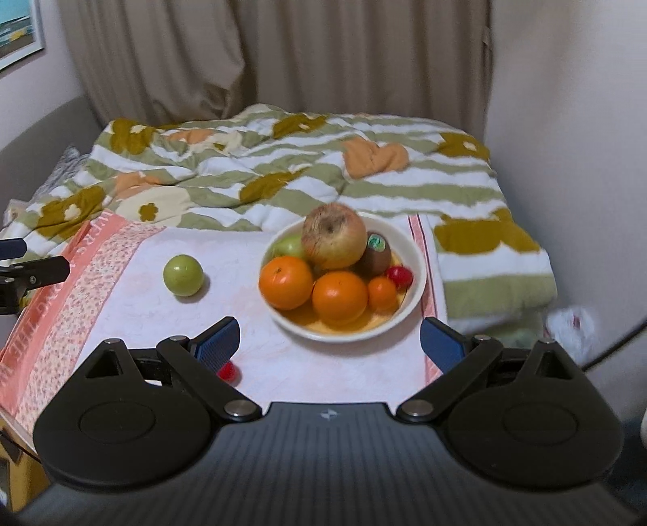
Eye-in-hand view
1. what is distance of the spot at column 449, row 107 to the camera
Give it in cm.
I'd say 127 centimetres.
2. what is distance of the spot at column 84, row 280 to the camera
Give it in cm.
I'd say 40 centimetres.
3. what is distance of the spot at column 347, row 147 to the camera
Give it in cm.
I'd say 91 centimetres.
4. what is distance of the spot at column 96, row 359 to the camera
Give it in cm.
I'd say 7 centimetres.
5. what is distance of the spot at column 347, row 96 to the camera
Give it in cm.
I'd say 131 centimetres.
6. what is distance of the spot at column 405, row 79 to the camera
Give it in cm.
I'd say 121 centimetres.
